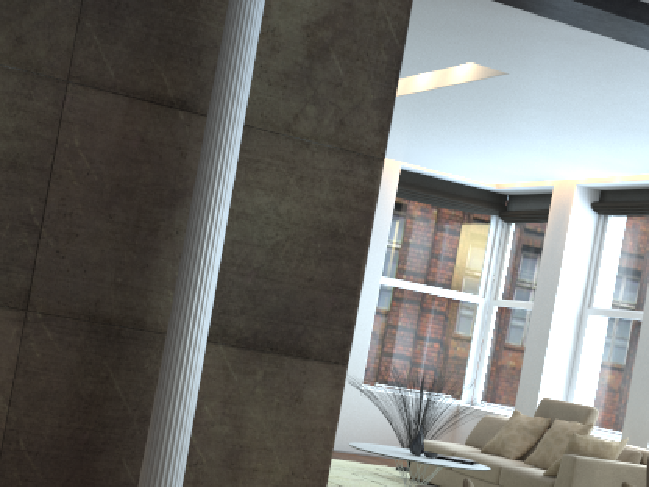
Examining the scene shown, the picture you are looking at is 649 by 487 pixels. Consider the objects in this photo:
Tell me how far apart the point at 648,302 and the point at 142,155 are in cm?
670

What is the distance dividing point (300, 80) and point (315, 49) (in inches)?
6.6

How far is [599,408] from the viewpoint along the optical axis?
12738 mm

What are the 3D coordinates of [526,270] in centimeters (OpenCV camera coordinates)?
(213, 29, 1452)

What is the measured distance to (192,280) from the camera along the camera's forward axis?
6.03m

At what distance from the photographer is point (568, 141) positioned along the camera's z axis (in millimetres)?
11003

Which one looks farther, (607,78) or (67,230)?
(607,78)

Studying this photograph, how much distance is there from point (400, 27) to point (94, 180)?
1.66 metres

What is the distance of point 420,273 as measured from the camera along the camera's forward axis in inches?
581

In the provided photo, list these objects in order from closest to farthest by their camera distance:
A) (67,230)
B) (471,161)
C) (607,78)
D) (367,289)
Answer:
(67,230)
(607,78)
(471,161)
(367,289)

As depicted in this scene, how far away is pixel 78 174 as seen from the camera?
614cm

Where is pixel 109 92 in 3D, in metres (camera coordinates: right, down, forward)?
(-0.93, -0.65, 6.19)

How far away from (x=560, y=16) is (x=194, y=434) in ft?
8.99

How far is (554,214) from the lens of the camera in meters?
13.5

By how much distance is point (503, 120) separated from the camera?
35.0ft

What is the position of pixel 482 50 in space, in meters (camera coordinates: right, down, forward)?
(0.96, -1.17, 8.46)

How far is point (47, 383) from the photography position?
6.09 meters

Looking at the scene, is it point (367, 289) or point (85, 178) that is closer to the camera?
point (85, 178)

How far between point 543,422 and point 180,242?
19.2ft

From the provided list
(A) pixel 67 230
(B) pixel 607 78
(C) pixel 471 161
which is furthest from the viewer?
(C) pixel 471 161

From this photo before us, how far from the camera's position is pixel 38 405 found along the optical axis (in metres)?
6.07

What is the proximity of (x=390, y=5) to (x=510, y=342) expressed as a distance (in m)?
8.21
